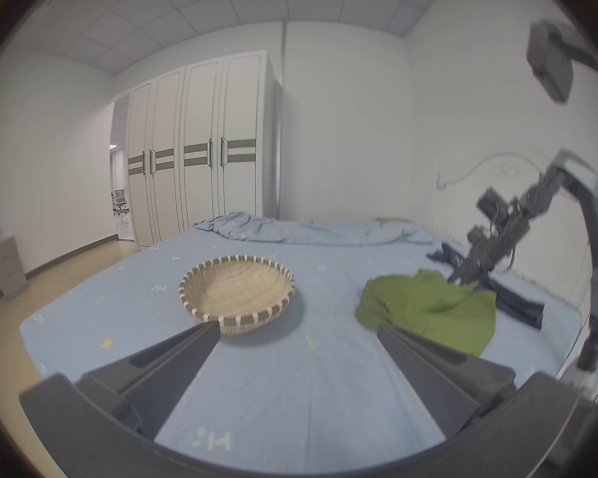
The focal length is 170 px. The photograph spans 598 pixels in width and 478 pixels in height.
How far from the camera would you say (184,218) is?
1.464 metres

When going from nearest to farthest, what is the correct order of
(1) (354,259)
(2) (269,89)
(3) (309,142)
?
(1) (354,259) < (2) (269,89) < (3) (309,142)

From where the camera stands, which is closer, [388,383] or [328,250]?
[388,383]

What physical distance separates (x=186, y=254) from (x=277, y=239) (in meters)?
0.455

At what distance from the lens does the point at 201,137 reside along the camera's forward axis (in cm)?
123.8

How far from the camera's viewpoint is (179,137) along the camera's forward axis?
4.038ft

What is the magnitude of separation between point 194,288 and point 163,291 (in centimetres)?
15.0

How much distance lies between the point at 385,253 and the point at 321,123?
5.172 feet

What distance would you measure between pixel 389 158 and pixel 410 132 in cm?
45.4

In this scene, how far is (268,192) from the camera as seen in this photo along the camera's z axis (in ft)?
5.421

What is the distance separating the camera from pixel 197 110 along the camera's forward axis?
115.9 centimetres

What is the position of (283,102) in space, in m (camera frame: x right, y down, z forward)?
(-0.169, -1.476, 1.583)

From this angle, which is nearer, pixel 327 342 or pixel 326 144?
pixel 327 342

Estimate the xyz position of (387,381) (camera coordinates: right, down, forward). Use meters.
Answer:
(0.150, 0.243, 0.223)

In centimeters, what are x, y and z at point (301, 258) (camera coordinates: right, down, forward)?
(0.9, 8.0, 72.3)

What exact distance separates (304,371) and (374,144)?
210.1 cm

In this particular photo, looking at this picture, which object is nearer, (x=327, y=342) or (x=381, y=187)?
(x=327, y=342)

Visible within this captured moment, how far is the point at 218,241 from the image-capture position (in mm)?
894

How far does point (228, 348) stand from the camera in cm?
28.7

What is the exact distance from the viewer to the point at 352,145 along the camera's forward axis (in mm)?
1715

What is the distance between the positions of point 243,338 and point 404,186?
86.44 inches

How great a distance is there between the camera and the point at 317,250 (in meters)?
0.823

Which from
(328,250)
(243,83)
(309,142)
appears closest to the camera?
(328,250)
